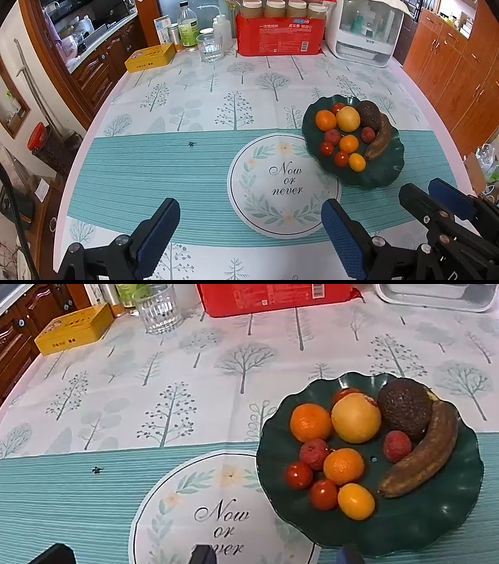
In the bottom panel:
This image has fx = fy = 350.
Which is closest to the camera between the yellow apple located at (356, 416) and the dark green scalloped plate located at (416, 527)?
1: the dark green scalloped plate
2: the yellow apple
1
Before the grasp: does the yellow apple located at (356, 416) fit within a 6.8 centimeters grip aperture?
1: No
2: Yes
2
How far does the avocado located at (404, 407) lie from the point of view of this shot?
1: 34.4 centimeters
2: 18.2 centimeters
1
